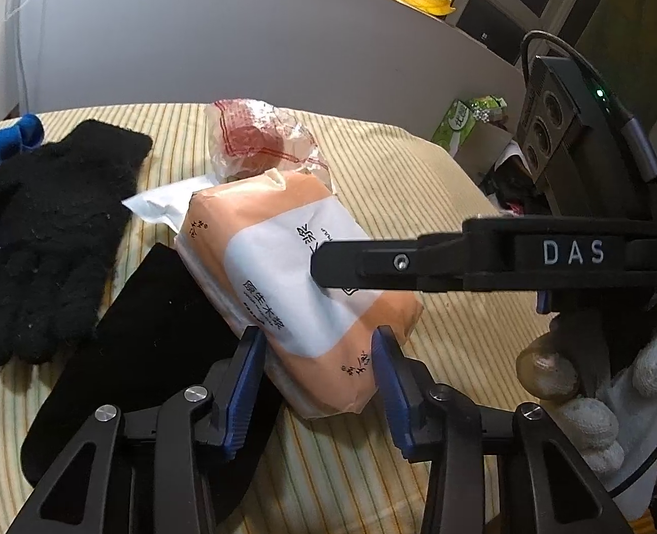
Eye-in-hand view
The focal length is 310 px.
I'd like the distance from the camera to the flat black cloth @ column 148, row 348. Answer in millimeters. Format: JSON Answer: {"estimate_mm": 127}
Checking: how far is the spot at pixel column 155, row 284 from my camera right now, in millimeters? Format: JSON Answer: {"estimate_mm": 149}
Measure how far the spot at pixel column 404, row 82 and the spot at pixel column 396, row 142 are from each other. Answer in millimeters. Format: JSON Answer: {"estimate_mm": 440}
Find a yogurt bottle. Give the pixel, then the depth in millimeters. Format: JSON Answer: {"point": null, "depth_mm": null}
